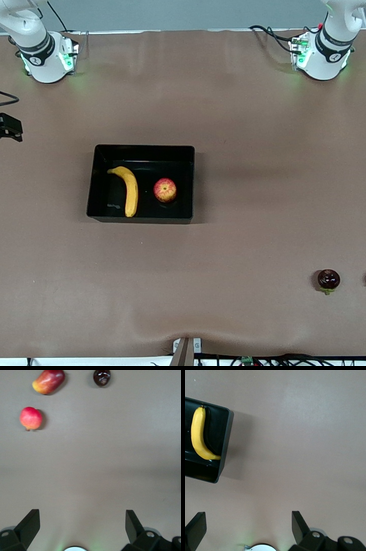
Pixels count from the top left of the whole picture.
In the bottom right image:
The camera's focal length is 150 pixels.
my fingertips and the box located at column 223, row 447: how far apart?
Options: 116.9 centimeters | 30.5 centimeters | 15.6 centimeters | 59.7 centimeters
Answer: 30.5 centimeters
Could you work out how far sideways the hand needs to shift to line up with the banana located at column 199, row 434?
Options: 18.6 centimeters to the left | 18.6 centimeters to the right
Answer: 18.6 centimeters to the left
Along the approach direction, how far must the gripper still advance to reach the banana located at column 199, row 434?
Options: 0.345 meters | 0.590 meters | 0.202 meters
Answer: 0.345 meters
